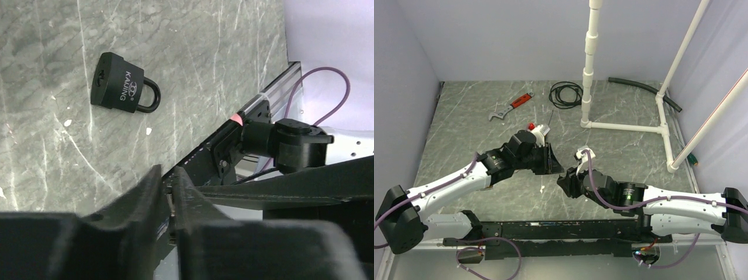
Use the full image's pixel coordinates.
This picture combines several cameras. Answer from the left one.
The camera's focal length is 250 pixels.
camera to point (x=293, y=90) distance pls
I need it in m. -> That's 0.627 m.
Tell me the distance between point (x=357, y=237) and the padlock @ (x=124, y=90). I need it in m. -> About 0.231 m apart.
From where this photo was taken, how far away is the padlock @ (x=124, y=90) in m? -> 0.268 m or so.
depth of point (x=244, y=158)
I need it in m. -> About 0.517 m from the camera.
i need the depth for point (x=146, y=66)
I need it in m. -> About 0.317 m.
